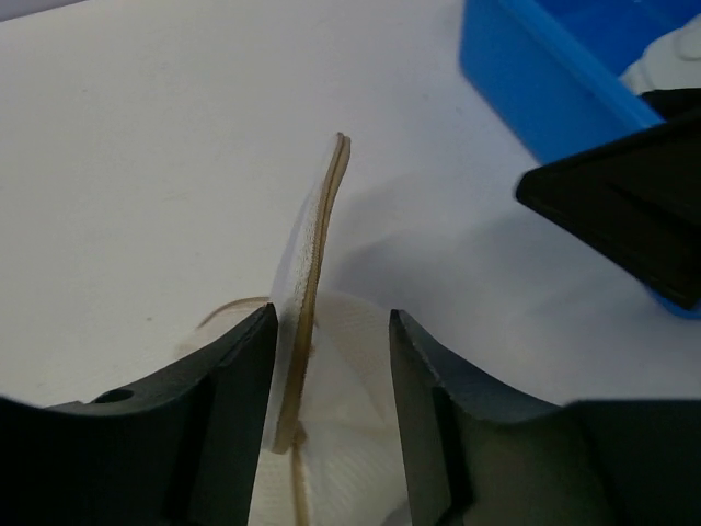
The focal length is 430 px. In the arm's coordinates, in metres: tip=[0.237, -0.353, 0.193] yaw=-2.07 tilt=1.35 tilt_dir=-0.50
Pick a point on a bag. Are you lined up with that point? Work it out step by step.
Bag: at (340, 372)
Going straight down, the gripper lands at: (334, 400)
Gap right in the picture ≈ 0.003 m
Gap up in the picture ≈ 0.021 m
Picture right, in the arm's axes = (cos(yaw), sin(yaw)) = (cos(-2.07), sin(-2.07)) = (-0.479, -0.878)
Picture up, in the arm's axes = (-sin(yaw), cos(yaw)) = (0.878, -0.479)
Move = gap right × picture right + gap up × picture up = 0.003 × (-0.479, -0.878) + 0.021 × (0.878, -0.479) = (0.017, -0.013) m
Target = tip + move = (0.237, -0.353) + (0.017, -0.013) = (0.254, -0.366) m
Distance to move = √(0.017² + (-0.013)²) = 0.021 m
Lined up (within 0.02 m)? 0.021 ≥ 0.02, so no
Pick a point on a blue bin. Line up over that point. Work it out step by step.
Blue bin: at (546, 60)
Going straight down, the gripper lands at: (334, 400)
Gap right in the picture ≈ 0.153 m
Gap up in the picture ≈ 0.235 m
Picture right, in the arm's axes = (cos(yaw), sin(yaw)) = (cos(-2.07), sin(-2.07)) = (-0.479, -0.878)
Picture up, in the arm's axes = (-sin(yaw), cos(yaw)) = (0.878, -0.479)
Move = gap right × picture right + gap up × picture up = 0.153 × (-0.479, -0.878) + 0.235 × (0.878, -0.479) = (0.133, -0.247) m
Target = tip + move = (0.237, -0.353) + (0.133, -0.247) = (0.370, -0.600) m
Distance to move = √(0.133² + (-0.247)²) = 0.281 m
Lined up before the move (within 0.02 m)? 0.281 ≥ 0.02, so no
